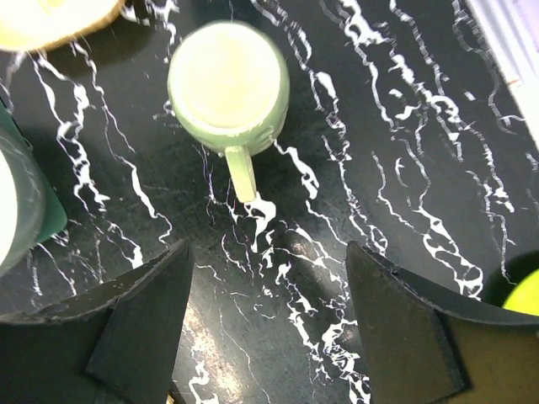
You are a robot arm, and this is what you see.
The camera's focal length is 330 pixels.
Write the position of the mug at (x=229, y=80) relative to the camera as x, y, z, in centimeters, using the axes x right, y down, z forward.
(-2.8, -8.1, 21.3)
